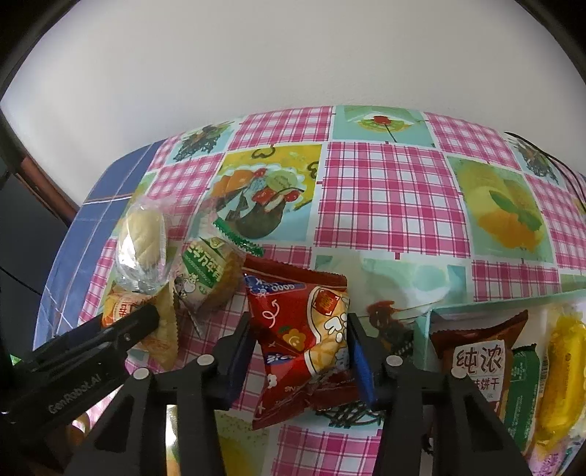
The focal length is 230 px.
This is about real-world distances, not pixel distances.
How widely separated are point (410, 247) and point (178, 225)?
0.21 meters

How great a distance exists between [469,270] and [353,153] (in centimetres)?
14.6

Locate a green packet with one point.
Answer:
[519,388]

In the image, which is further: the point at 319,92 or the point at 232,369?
the point at 319,92

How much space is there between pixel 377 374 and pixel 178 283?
14.4cm

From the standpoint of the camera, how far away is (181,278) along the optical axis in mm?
153

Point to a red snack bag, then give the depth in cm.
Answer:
(303, 336), 9.4 cm

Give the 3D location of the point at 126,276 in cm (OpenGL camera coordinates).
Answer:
(-15.8, -1.7, -16.6)

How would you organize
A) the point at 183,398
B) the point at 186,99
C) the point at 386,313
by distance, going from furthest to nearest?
the point at 186,99
the point at 386,313
the point at 183,398

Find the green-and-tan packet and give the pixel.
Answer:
(208, 275)

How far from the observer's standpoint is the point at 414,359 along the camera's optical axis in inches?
4.33

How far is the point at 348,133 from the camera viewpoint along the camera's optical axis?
8.33 inches

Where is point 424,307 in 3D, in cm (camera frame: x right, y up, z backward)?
(8.3, -3.2, -12.8)

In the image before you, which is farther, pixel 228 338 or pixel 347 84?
pixel 347 84

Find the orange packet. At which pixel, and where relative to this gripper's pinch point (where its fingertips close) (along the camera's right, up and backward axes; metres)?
(121, 307), offset (-0.135, -0.002, -0.002)

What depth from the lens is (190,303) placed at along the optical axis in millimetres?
144

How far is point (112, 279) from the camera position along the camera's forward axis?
0.20 m

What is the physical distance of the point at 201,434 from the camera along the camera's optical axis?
0.04 m

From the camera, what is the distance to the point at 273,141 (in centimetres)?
22.9

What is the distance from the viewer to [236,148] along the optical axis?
9.42 inches

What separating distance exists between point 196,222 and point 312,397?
178 millimetres

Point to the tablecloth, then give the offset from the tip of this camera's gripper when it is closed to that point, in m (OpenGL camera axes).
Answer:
(385,197), offset (0.069, 0.084, -0.037)

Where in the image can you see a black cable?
(553, 160)
